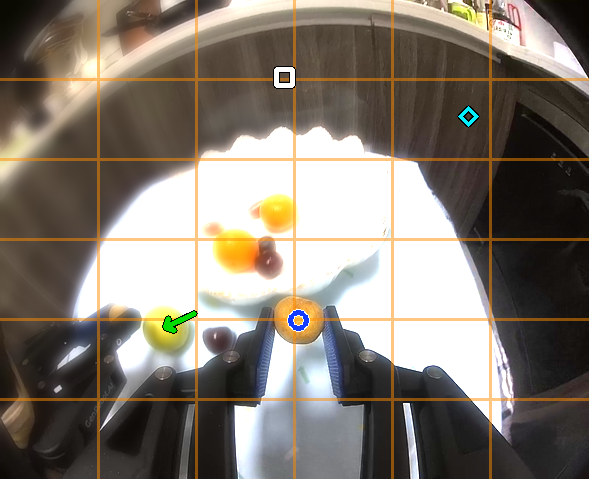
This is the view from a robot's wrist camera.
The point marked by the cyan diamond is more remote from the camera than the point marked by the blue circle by 10.8 in.
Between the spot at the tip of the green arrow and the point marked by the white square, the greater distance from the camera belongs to the point marked by the white square.
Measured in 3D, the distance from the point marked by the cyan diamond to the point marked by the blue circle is 25.6 in.
